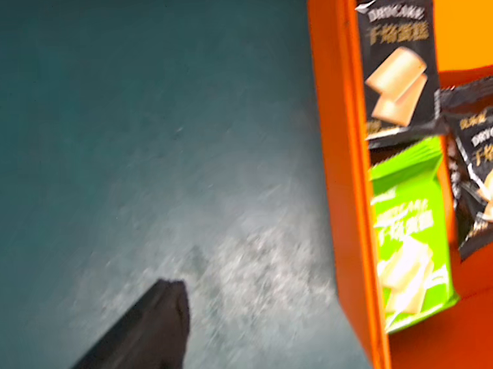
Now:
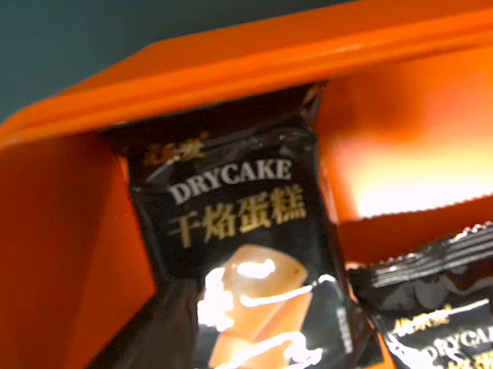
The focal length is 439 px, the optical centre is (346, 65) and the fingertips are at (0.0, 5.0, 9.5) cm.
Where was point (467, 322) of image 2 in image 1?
out of view
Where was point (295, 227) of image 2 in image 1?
[421, 43]
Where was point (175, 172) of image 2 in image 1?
[371, 7]
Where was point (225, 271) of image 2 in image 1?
[388, 59]
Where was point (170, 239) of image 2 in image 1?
[368, 40]
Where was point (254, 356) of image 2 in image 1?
[395, 112]
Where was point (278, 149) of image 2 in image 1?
[419, 1]
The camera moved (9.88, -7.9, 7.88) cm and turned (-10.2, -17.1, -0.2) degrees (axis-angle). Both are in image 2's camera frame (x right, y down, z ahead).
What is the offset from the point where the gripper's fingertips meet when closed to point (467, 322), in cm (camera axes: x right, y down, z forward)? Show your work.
Match in image 1: out of view, so can't triangulate
Depth by eye: about 11.8 cm
Right of the camera: about 3.3 cm
Down from the camera: about 6.5 cm
From the fingertips = (right, down, depth) - fingertips = (3.3, 6.5, 11.8) - (0.0, 5.0, 9.5) = (3.3, 1.5, 2.3) cm
Between the fingers? no
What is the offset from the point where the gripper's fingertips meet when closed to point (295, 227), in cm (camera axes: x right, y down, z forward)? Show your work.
Match in image 1: (421, 43)
Lens distortion: small
Corrected for the turn = (421, 43) rotated by (10.2, 17.1, 0.2) degrees = (573, -44)
Shift in x = 573 - 295 = 278 px
Pixels from centre = 573 - 346 = 227 px
Depth = (focal length * move right - pixels from centre * move ahead) / shift = (439 * 9.88 - 227 * 7.88) / 278 = (4337.32 - 1788.76) / 278 = 2548.56 / 278 = 9.2 cm
Right of the camera: about -1.1 cm
Down from the camera: about 3.2 cm
From the fingertips = (right, down, depth) - fingertips = (-1.1, 3.2, 9.2) - (0.0, 5.0, 9.5) = (-1.1, -1.8, -0.3) cm
Between the fingers? no
